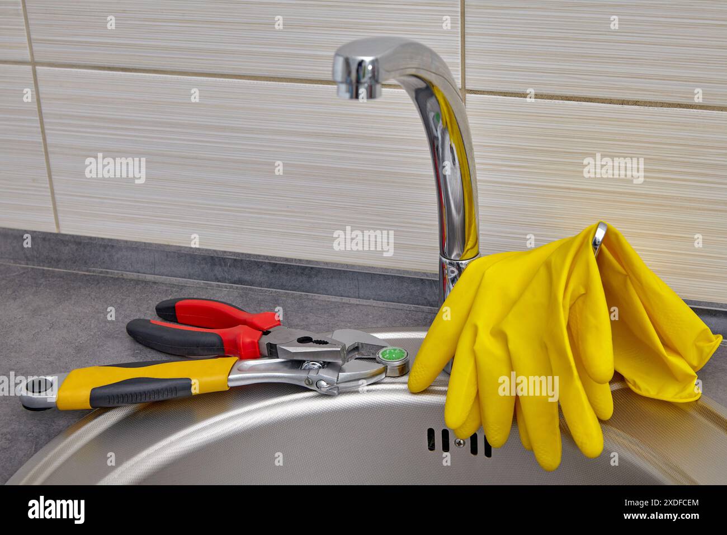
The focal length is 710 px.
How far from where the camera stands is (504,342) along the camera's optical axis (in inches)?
22.1

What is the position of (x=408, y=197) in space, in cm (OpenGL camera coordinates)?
(5, 7, -73)

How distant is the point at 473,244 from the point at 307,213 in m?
0.22

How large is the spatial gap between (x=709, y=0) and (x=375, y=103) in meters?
0.30

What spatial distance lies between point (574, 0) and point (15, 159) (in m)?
0.65

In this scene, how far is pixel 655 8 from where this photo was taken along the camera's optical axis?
1.97ft

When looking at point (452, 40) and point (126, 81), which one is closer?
point (452, 40)

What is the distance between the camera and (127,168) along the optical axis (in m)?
0.82

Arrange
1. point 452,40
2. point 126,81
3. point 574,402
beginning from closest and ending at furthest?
1. point 574,402
2. point 452,40
3. point 126,81

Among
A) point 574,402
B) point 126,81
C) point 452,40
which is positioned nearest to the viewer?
point 574,402

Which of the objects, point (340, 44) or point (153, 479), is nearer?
point (153, 479)

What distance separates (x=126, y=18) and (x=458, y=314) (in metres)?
0.48

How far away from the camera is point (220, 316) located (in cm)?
71

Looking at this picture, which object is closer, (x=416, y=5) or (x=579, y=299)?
(x=579, y=299)

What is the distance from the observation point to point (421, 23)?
670 mm

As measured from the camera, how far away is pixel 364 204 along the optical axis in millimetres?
746

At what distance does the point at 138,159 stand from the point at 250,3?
8.8 inches

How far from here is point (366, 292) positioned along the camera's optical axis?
2.59ft

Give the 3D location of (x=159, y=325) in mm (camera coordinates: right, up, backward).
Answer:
(-203, -58, -710)

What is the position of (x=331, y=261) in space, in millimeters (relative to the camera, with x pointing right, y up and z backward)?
(-36, 7, -790)

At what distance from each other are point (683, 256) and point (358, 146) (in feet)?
1.08

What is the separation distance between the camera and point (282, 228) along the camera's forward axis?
2.59 feet

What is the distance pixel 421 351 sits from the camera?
612 millimetres
